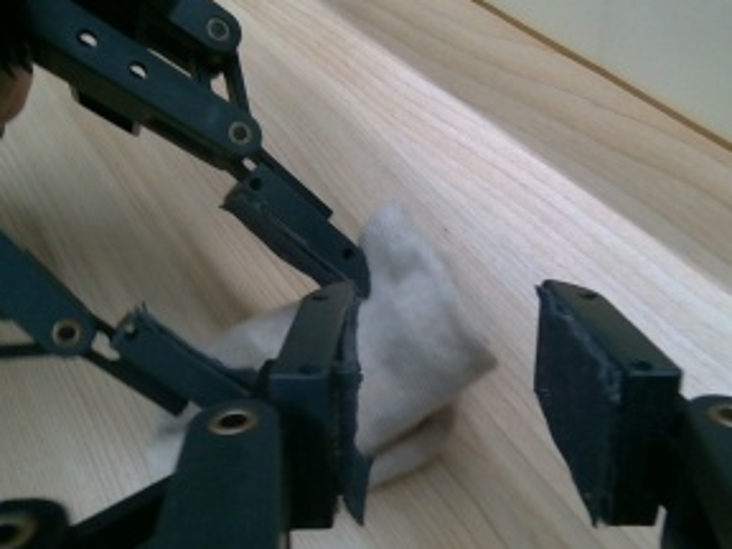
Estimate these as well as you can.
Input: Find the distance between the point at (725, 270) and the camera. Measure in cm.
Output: Approx. 15.4 cm
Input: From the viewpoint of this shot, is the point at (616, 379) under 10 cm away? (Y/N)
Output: Y
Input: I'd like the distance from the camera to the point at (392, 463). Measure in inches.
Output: Approx. 5.6 in
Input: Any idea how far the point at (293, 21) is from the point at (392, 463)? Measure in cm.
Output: Approx. 19.9 cm
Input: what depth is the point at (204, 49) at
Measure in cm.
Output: Approx. 12.7 cm
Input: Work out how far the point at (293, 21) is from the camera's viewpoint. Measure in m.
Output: Approx. 0.251 m
